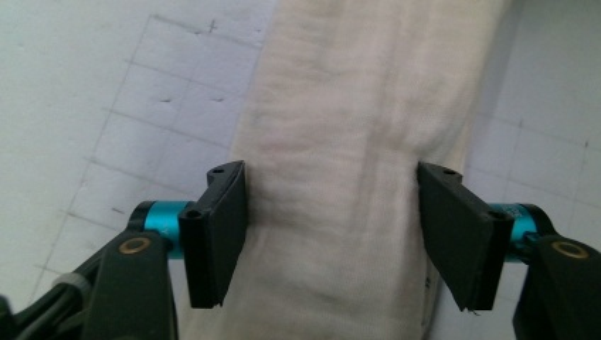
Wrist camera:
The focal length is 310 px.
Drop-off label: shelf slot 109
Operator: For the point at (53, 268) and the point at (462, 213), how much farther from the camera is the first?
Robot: 0.037m
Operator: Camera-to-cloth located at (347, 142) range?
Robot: 0.089m
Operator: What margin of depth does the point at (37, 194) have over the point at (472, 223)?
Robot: 0.044m
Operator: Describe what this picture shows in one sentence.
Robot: A pale fabric lies on a white surface marked with a faint grid, between two black gripper fingers with teal parts.
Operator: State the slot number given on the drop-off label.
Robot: 109
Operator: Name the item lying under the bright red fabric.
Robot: The fabric is cream, not red; it lies on a white surface with grid lines.
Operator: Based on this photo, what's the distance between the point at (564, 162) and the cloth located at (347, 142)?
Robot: 0.084m
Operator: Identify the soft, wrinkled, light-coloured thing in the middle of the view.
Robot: A piece of cloth
